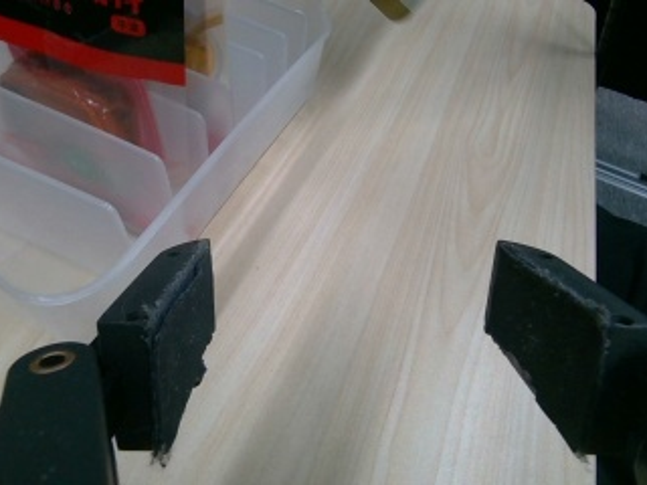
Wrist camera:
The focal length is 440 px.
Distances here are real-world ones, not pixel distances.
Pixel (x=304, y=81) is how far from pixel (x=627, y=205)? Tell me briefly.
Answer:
Pixel (x=627, y=205) and pixel (x=304, y=81) sit about 133.7 cm from each other.
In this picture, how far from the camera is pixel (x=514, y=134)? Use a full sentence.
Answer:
Relative to the camera, pixel (x=514, y=134) sits at a depth of 30.0 cm.
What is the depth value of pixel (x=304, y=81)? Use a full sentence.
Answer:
From the viewpoint of this photo, pixel (x=304, y=81) is 25.6 cm away.
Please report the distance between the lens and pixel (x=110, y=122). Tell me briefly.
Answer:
Along the camera's viewing axis, pixel (x=110, y=122) is 16.9 cm out.
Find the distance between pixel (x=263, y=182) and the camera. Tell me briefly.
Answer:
Pixel (x=263, y=182) is at a depth of 24.2 cm.
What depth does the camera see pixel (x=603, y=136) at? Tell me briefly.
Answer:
In camera coordinates, pixel (x=603, y=136) has a depth of 144.8 cm.
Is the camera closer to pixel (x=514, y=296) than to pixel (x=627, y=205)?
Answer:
yes
